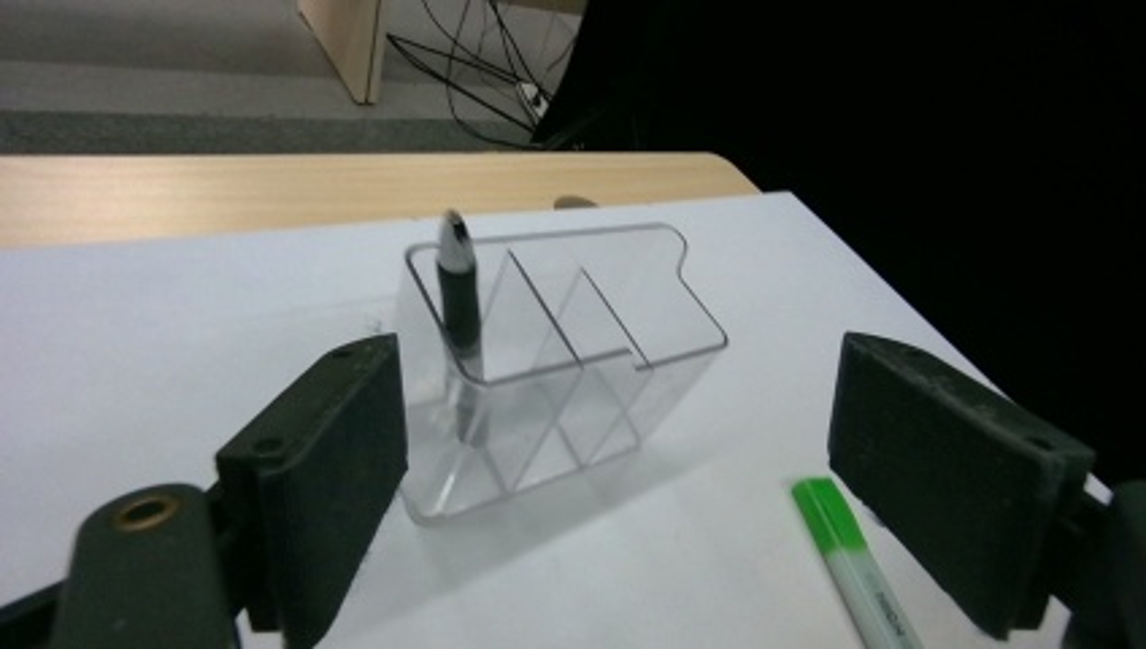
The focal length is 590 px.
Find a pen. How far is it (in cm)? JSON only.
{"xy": [877, 615], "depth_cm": 27.2}
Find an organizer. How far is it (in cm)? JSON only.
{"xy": [604, 336], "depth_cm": 24.8}
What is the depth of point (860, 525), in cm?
32.4
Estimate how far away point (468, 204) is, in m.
0.44
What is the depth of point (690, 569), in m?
0.27
